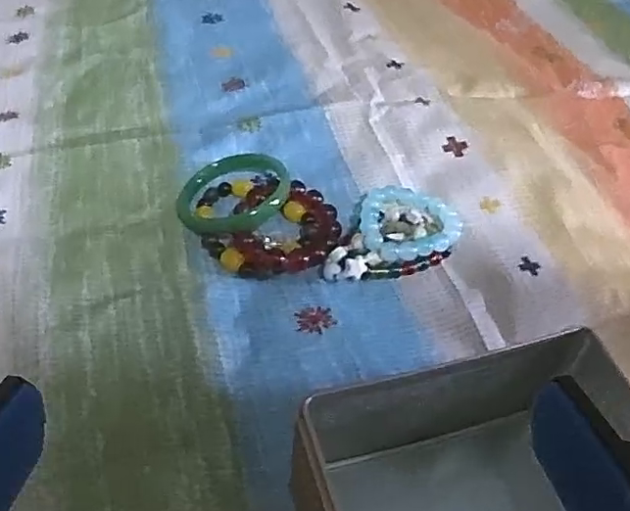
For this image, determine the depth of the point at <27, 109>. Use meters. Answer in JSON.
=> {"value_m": 0.431}
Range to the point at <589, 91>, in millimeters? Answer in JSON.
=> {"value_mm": 518}
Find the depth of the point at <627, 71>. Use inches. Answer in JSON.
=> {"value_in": 22.2}
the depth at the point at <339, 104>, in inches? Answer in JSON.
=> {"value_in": 18.0}
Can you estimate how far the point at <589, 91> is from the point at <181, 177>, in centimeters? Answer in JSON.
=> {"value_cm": 38.6}
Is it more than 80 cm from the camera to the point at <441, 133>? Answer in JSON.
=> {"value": false}
